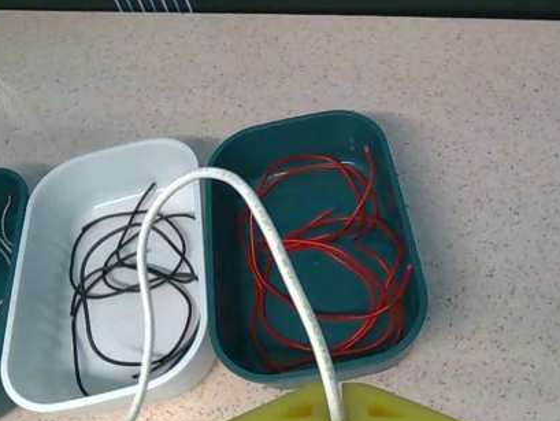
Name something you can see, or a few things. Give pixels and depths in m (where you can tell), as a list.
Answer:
- white tray (43,331): 0.477 m
- teal tray (303,128): 0.513 m
- whitish cable (223,176)

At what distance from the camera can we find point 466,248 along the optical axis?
465 mm

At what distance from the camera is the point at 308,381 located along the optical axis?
386mm

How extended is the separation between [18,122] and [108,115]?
120 millimetres

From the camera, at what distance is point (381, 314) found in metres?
0.436

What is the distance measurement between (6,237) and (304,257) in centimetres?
31.6

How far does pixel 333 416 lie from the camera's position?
0.077 m

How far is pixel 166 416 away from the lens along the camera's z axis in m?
0.443

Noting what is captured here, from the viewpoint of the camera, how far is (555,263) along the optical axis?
0.438 meters

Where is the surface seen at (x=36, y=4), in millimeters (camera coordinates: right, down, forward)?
(-356, -303, 825)

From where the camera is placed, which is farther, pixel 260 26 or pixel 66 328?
pixel 260 26

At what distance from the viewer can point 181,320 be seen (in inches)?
19.07

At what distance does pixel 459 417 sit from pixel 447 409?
1.1cm

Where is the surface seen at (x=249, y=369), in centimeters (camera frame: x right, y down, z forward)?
(-2.3, 12.8, 43.5)

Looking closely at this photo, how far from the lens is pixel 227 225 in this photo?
1.627 ft

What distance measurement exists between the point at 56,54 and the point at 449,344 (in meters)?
0.638

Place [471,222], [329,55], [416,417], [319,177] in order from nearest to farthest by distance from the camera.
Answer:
[416,417]
[471,222]
[319,177]
[329,55]
